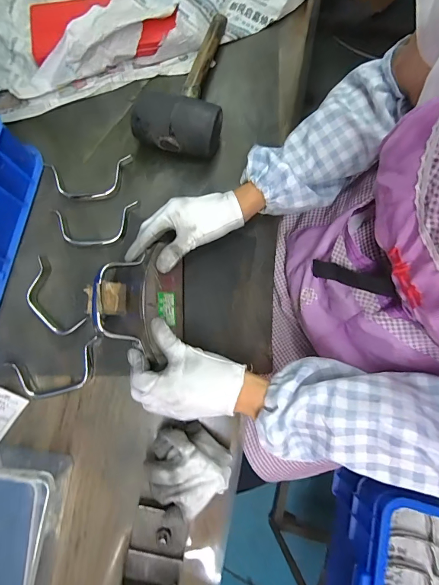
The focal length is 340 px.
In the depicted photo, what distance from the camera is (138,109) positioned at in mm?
417

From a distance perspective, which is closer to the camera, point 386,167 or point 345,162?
point 386,167

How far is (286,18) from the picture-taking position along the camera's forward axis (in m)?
0.52

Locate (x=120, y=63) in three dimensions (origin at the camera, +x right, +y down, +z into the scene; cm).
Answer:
(-15.4, -35.8, 48.5)

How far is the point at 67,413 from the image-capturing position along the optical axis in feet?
1.44

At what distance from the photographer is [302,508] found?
1.19m

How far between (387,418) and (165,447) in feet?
0.74

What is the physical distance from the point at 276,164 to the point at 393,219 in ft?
0.47

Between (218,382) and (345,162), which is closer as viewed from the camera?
(218,382)

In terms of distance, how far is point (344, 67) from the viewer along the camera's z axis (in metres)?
1.37

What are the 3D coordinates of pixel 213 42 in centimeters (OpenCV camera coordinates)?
(-1.0, -37.6, 47.0)

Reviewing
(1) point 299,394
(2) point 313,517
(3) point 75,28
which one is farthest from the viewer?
(2) point 313,517

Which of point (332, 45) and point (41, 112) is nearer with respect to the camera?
point (41, 112)

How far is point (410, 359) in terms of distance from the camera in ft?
1.28

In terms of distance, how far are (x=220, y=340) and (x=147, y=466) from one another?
0.546ft

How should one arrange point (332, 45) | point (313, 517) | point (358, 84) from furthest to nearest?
1. point (332, 45)
2. point (313, 517)
3. point (358, 84)

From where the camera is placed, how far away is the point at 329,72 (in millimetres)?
1365

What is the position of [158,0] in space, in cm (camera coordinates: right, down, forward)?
(-9.0, -42.6, 44.8)

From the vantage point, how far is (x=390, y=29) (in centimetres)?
131.4

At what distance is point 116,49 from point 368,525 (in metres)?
0.83

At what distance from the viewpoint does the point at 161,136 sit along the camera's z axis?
0.43 m

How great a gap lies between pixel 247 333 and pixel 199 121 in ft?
0.93

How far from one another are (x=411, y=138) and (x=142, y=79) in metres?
0.41
